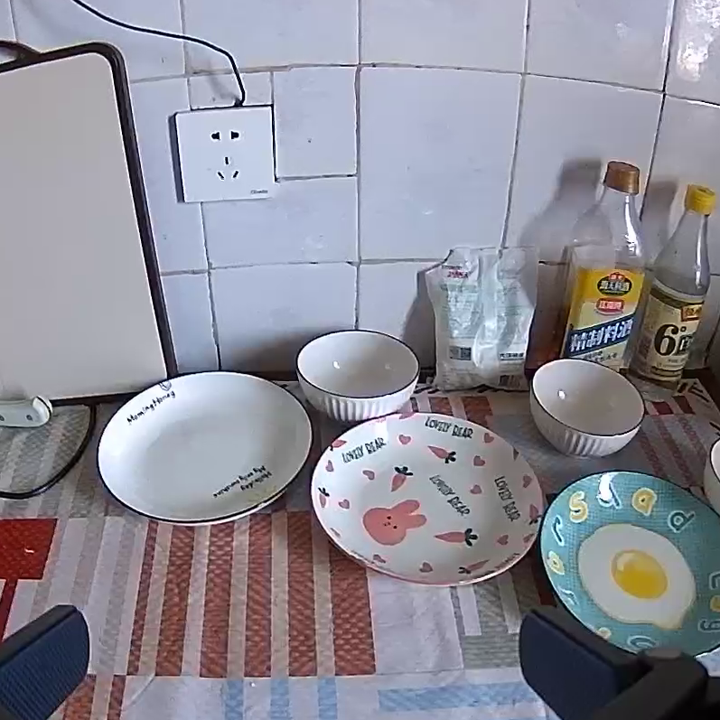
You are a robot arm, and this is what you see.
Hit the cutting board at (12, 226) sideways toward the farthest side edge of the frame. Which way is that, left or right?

right

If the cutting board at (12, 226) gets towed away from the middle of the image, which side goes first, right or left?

left

